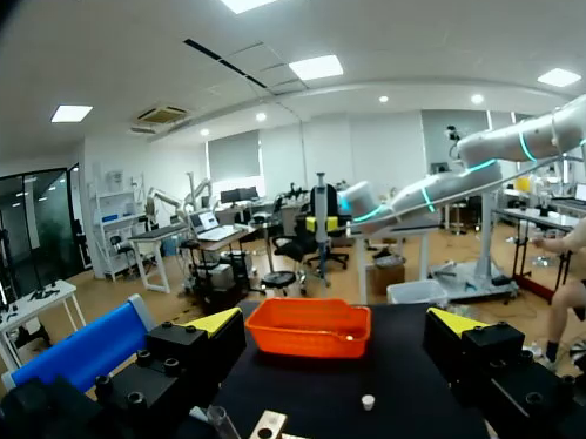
Say whether the point at column 318, row 48 sits closer to the lens than the point at column 154, row 148 does.
Answer: yes
camera to the point at column 321, row 380 distance pls
Answer: 0.45 m
Estimate how far the point at column 410, row 247 lies from the point at column 184, row 191 in the physical scene.
Answer: 5.10 m
How much distance separates the camera from the point at column 308, row 243?
Answer: 2.42 m
